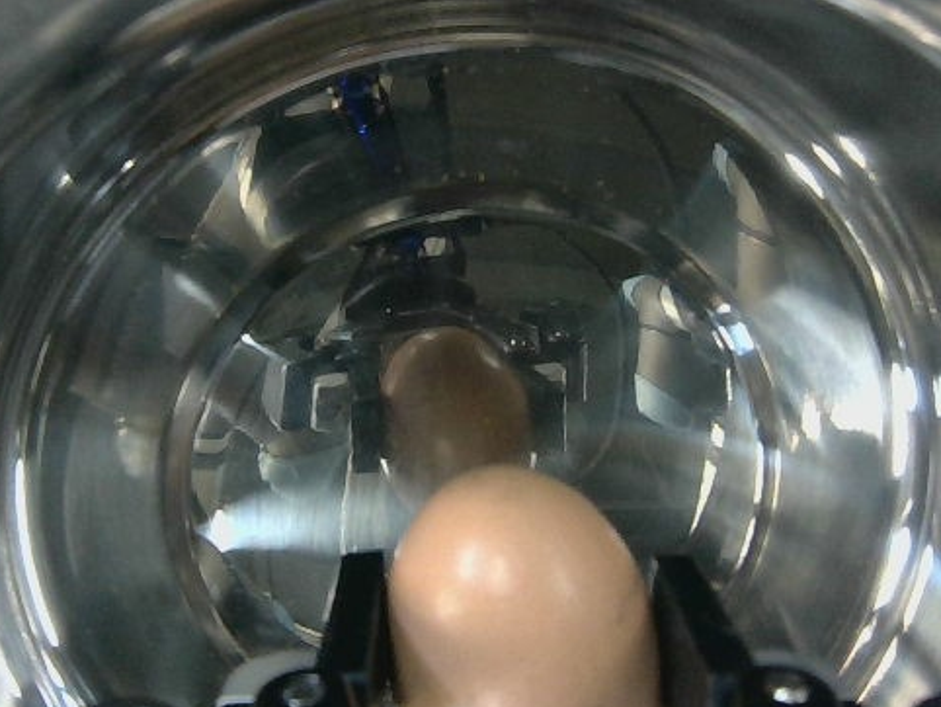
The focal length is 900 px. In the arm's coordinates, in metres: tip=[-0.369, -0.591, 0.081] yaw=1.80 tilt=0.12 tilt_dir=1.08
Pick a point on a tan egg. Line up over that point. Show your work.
Tan egg: at (526, 645)
Where the gripper would land: (516, 606)
Gap right in the picture ≈ -0.004 m
Gap up in the picture ≈ 0.012 m, ignoring height (the point only appears below the landing spot because of the viewpoint)
Picture right, in the arm's axes = (cos(yaw), sin(yaw)) = (cos(1.80), sin(1.80)) = (-0.227, 0.974)
Picture up, in the arm's axes = (-sin(yaw), cos(yaw)) = (-0.974, -0.227)
Move = gap right × picture right + gap up × picture up = -0.004 × (-0.227, 0.974) + 0.012 × (-0.974, -0.227) = (-0.011, -0.007) m
New position = tip + move = (-0.369, -0.591) + (-0.011, -0.007) = (-0.380, -0.598) m
Length of the move = √((-0.011)² + (-0.007)²) = 0.013 m
Lined up before the move (within 0.02 m)? 0.013 < 0.02, so yes
